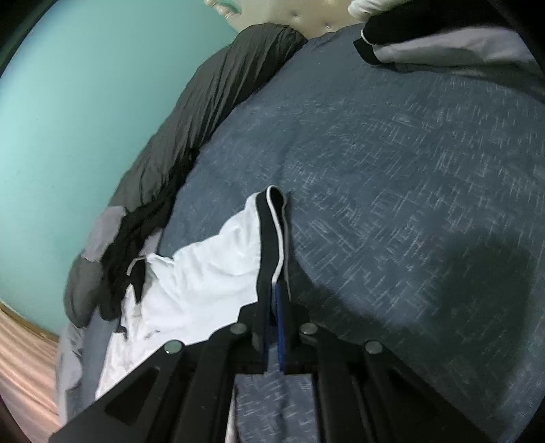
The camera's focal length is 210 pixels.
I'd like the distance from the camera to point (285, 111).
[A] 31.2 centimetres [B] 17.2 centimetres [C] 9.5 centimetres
[A] 31.2 centimetres
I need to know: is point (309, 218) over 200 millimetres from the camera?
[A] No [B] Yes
[A] No
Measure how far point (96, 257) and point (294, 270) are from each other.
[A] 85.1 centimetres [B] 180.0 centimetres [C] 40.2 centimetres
[A] 85.1 centimetres
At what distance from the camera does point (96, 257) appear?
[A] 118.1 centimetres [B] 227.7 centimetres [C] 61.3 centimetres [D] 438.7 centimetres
[C] 61.3 centimetres
